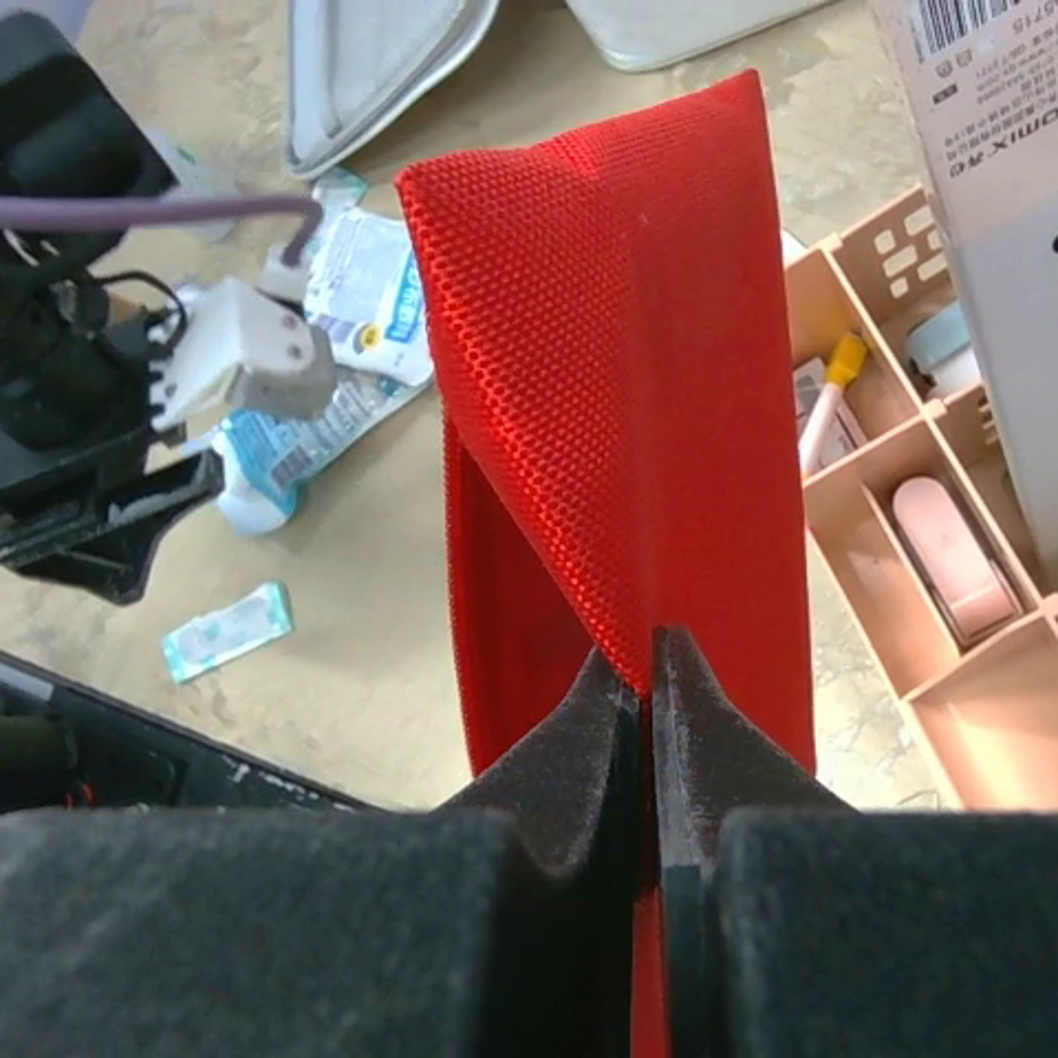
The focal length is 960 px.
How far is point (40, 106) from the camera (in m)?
0.323
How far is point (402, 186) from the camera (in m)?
0.099
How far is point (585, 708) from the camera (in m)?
0.106
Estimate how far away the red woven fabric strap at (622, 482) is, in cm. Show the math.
Actual size: about 7.0 cm
Edge pixels: (579, 130), (648, 690)
Size in pixels = sqrt((648 - 579)^2 + (690 - 130)^2) = 564 px
Distance from the camera = focal length * actual size / size in pixels = 960 * 7.0 / 564 = 11.9 cm
